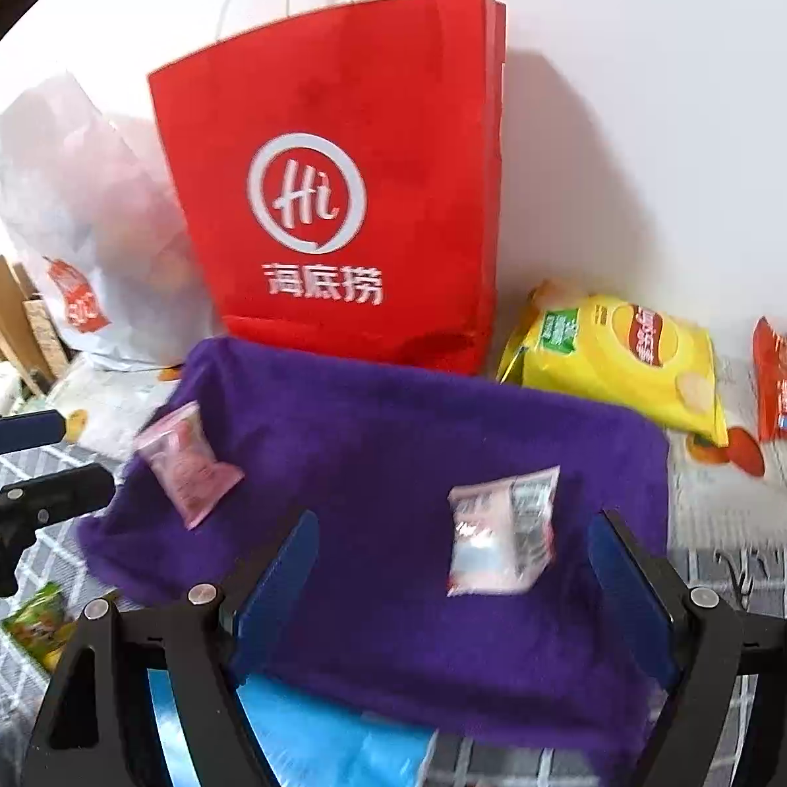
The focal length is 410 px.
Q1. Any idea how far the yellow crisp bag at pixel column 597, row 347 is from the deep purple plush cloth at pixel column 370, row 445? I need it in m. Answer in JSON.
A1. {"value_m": 0.180}

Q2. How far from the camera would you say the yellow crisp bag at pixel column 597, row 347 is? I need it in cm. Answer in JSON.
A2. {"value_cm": 28.9}

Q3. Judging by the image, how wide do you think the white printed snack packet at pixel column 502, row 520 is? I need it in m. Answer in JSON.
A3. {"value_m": 0.054}

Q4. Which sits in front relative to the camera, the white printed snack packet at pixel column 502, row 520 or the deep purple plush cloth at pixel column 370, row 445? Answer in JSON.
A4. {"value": "white printed snack packet"}

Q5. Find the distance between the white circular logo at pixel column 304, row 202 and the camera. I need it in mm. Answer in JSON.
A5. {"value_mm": 219}

